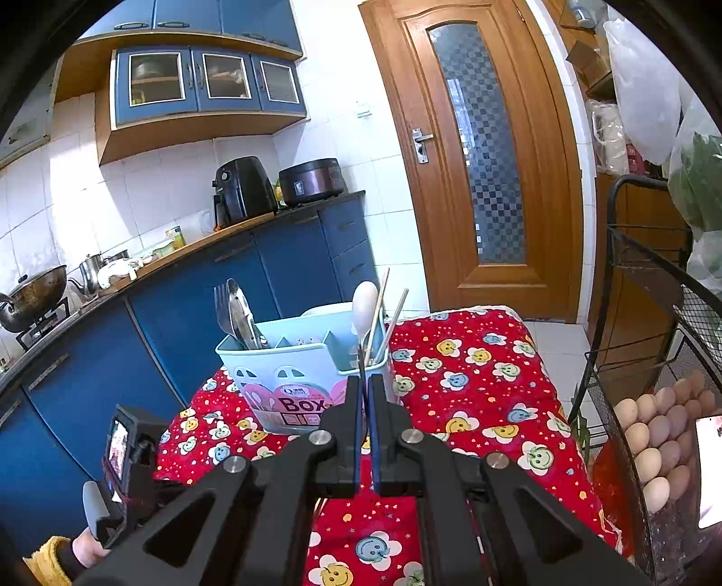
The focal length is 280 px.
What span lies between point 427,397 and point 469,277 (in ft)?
3.820

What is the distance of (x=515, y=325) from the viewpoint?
0.407 m

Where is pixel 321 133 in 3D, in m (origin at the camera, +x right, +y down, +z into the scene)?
(-0.226, -1.016, 1.313)

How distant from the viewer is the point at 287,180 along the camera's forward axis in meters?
1.204

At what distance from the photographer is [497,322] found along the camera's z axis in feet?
1.399

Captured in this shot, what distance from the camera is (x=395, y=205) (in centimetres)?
137.5

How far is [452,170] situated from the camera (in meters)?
1.129

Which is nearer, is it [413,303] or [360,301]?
[360,301]

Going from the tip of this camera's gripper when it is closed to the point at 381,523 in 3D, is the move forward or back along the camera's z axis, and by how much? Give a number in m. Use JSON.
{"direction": "forward", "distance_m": 0.066}

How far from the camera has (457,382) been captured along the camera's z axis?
348 millimetres

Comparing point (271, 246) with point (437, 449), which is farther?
point (271, 246)

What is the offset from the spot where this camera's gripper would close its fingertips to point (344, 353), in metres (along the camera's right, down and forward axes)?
(-0.021, 0.010, 0.189)

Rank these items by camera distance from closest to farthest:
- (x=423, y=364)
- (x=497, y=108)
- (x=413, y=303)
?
1. (x=423, y=364)
2. (x=497, y=108)
3. (x=413, y=303)

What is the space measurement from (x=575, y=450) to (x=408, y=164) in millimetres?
1329

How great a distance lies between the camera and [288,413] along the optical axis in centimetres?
29.9

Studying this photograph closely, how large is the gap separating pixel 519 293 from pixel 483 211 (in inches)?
18.10

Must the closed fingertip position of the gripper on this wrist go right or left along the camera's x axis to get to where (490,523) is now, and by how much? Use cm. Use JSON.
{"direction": "right", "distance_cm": 3.2}

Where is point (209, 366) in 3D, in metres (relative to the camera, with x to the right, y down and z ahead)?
(-0.446, 0.155, 0.710)

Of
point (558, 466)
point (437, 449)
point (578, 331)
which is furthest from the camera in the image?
point (578, 331)

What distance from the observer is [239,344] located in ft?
1.066

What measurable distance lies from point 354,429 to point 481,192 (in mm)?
1333

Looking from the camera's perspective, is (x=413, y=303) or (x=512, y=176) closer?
(x=512, y=176)

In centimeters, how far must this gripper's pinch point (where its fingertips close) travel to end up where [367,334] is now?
16.2

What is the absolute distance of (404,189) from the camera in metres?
1.306

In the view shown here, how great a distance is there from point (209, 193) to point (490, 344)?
1373 millimetres

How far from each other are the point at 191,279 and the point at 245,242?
225mm

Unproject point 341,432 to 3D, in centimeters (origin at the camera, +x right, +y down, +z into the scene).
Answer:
(-0.7, 3.9, 8.4)
